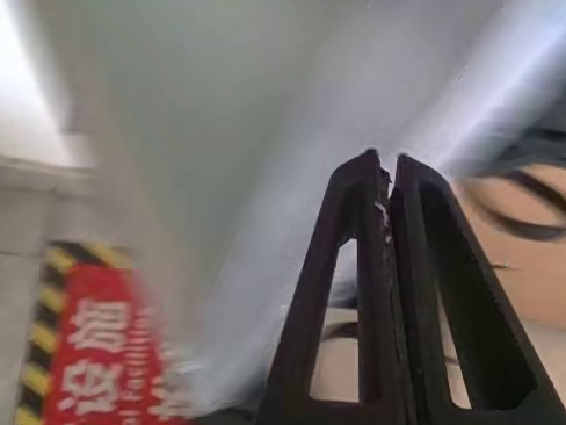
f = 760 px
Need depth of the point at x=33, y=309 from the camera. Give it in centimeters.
137.7 cm
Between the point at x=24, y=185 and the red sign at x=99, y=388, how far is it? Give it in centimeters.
42.1 cm
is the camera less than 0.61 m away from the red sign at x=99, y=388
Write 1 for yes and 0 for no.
0
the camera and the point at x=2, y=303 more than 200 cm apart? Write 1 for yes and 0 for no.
0
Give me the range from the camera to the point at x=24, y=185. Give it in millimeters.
1472 mm
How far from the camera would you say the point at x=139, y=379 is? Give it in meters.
1.375 m
